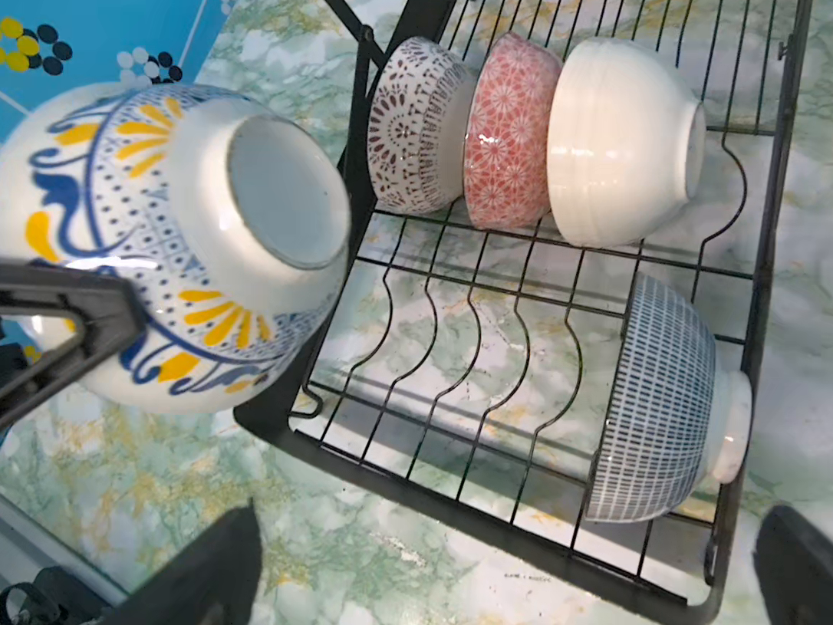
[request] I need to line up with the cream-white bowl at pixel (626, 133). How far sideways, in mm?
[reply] 65 mm to the right
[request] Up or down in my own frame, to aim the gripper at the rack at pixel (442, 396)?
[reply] down
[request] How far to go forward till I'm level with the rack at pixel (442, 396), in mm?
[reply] 208 mm
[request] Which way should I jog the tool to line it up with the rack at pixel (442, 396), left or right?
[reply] left
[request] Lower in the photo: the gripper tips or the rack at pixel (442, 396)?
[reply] the gripper tips
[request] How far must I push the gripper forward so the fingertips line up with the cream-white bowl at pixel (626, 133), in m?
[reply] 0.19 m
